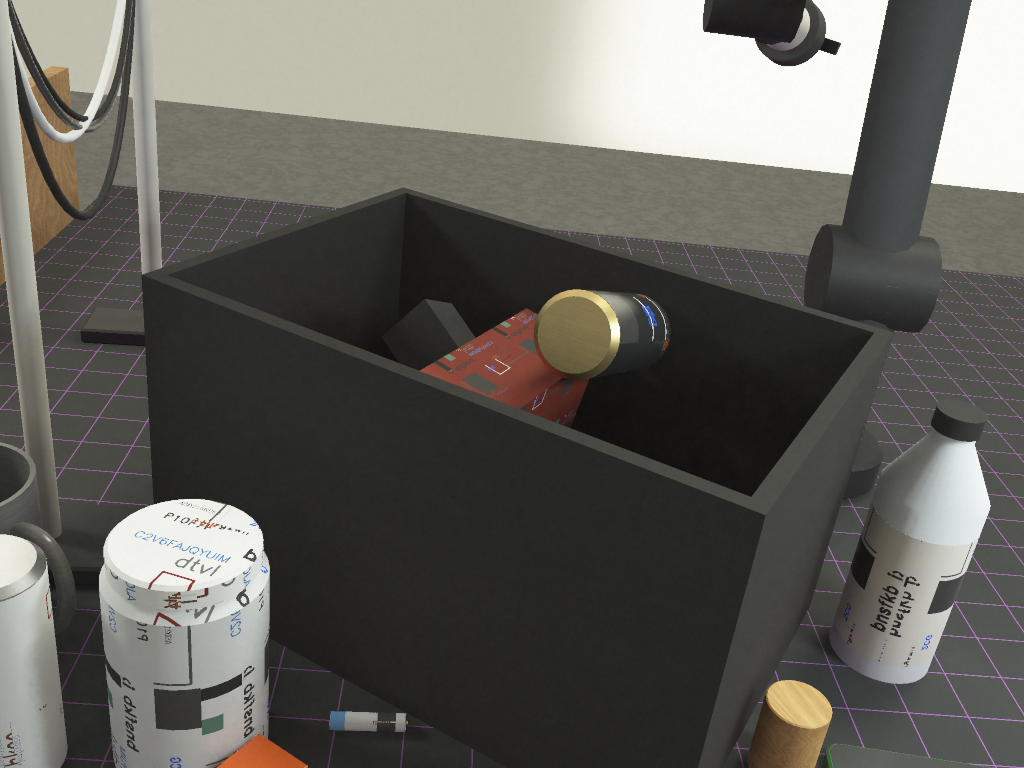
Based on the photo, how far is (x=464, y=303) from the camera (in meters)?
0.812

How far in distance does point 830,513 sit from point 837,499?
0.015m

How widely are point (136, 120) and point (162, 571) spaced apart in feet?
1.840

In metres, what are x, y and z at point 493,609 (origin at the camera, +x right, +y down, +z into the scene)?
(-0.010, 0.120, 0.559)

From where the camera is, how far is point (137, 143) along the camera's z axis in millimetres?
934

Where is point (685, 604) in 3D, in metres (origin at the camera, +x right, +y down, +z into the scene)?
(0.082, 0.104, 0.493)

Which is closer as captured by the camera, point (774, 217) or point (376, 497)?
point (376, 497)

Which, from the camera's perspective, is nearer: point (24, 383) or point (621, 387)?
point (24, 383)

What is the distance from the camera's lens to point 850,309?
831mm

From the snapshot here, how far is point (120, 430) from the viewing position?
86.8 centimetres

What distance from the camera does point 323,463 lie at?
23.09 inches

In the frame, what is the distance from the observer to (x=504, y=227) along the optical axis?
769 millimetres

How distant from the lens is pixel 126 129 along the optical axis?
4.427m

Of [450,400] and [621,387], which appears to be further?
[621,387]

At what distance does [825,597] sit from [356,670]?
1.161ft

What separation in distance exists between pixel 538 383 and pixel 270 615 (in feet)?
0.736

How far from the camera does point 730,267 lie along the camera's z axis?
1396 mm
